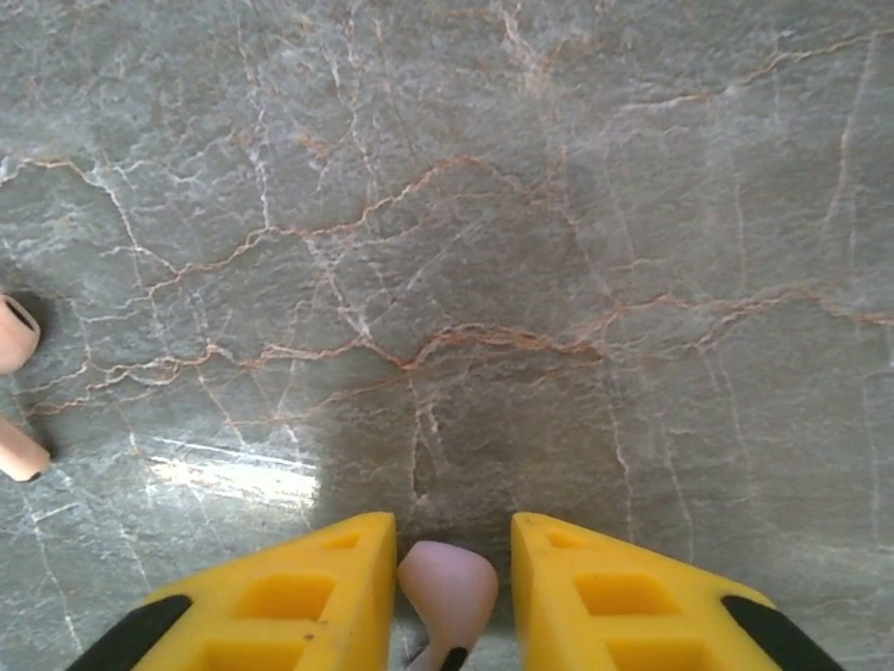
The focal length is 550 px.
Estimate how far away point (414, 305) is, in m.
0.087
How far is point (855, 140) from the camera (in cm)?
7.8
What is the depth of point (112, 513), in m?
0.098
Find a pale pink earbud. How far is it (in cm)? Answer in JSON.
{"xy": [451, 586], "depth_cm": 8.3}
